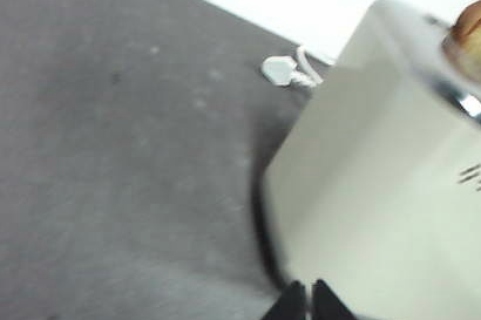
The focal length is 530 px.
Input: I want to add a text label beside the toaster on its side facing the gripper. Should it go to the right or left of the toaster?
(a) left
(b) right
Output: a
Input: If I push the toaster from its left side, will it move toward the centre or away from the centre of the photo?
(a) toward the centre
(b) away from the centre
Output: b
